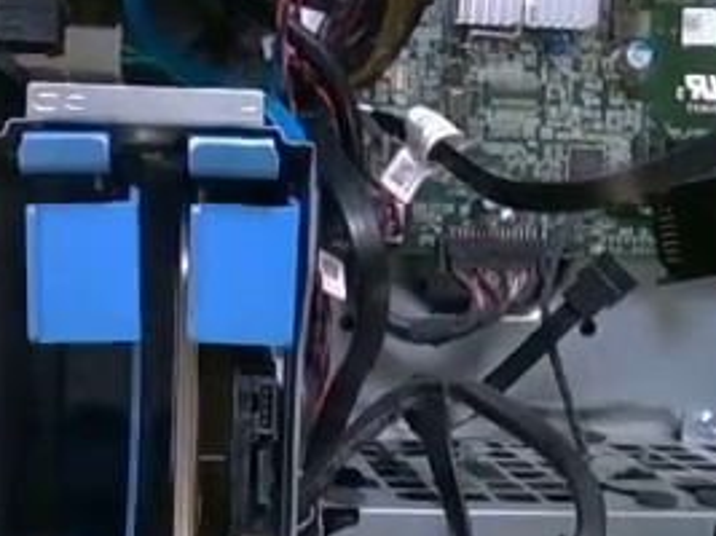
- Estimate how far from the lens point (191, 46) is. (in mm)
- ~266 mm.
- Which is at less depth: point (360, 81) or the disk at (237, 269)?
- The disk at (237, 269).
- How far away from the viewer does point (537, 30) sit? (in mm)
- ~347 mm.
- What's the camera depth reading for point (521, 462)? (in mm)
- ~328 mm.
